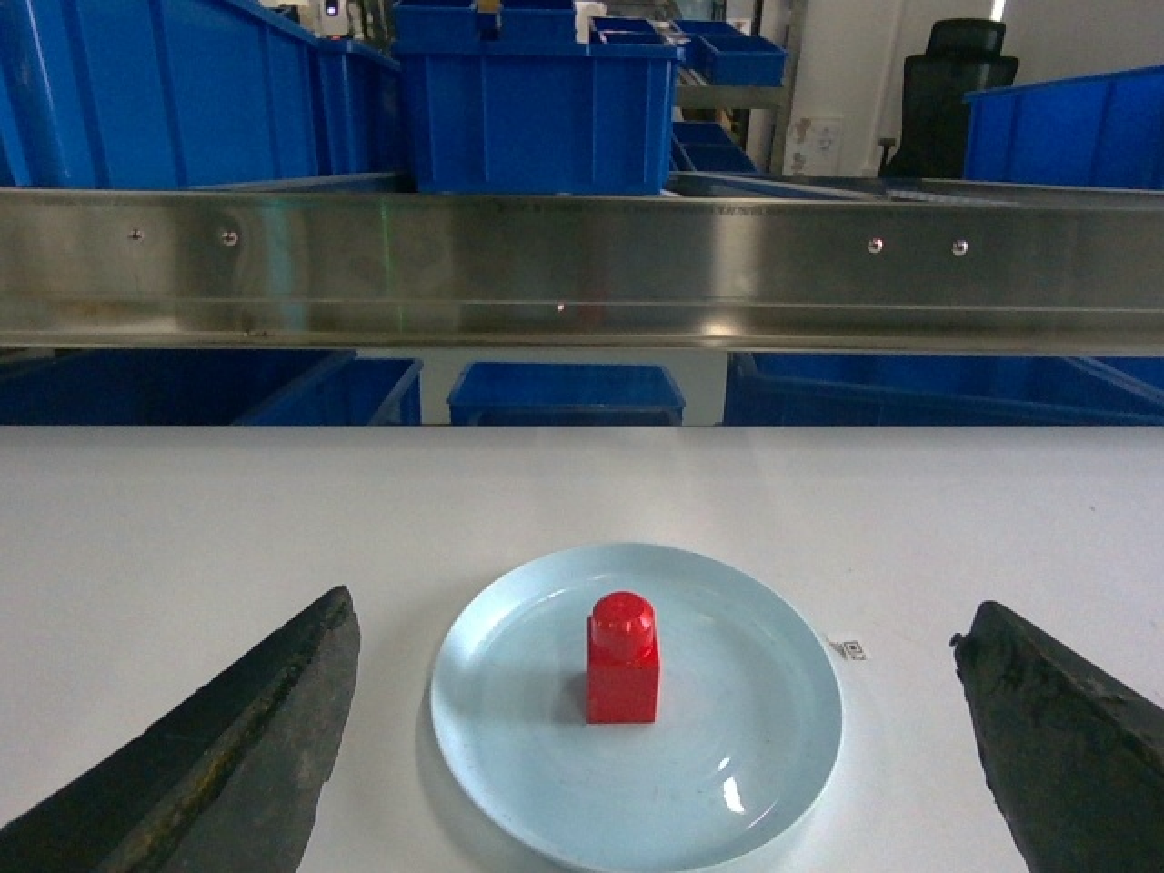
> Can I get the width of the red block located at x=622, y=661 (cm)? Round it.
~3 centimeters
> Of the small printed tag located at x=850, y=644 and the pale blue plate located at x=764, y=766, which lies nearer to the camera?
the pale blue plate
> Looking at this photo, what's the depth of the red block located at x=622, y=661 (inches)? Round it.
~12 inches
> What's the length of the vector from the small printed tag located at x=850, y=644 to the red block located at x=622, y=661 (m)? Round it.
~0.14 meters
